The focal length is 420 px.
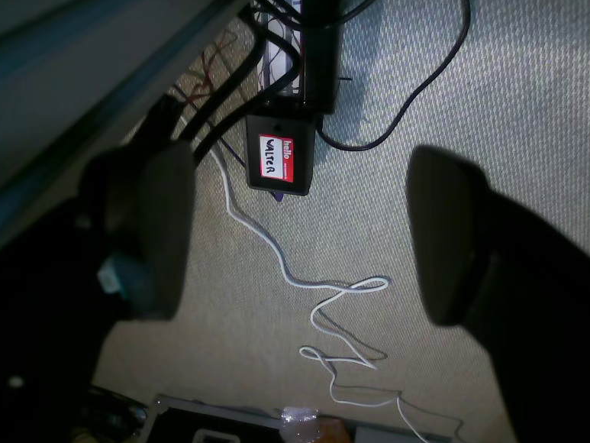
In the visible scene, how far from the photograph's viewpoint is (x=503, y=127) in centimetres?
53.8

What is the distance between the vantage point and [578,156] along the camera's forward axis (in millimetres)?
546

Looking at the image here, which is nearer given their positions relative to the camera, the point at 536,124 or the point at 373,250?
the point at 536,124

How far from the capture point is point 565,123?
0.52 m

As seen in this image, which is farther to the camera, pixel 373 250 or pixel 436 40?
pixel 373 250

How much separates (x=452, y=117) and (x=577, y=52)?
149 mm

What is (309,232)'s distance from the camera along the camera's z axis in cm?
72.5

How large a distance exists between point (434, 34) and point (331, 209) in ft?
0.99

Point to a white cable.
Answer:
(313, 316)

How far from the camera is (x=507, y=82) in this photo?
49.8 cm

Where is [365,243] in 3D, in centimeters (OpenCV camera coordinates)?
(12.2, 3.7, 72.0)

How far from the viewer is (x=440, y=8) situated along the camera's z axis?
1.505 feet

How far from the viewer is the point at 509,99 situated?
51.2 centimetres

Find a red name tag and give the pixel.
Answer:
(280, 156)

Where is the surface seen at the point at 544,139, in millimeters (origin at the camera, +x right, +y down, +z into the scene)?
(326, -107, 539)

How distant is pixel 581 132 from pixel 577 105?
0.137 ft

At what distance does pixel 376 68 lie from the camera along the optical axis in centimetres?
51.8

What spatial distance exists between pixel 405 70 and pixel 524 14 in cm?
13.8
